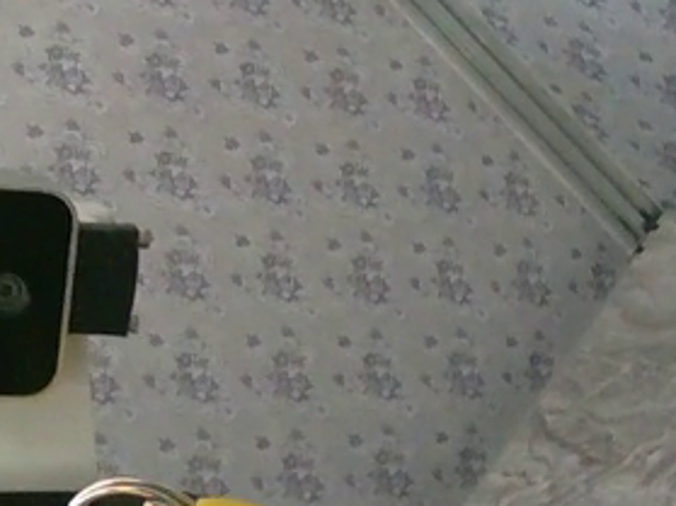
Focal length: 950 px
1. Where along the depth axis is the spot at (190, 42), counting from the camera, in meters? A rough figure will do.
0.83 m
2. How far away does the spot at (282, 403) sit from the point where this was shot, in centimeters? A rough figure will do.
84 cm
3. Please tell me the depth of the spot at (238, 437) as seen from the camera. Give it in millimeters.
817 mm
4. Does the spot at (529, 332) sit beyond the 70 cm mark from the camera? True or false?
true
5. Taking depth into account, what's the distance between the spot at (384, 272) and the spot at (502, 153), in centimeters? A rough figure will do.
18 cm
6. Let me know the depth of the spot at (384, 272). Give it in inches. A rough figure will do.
35 in
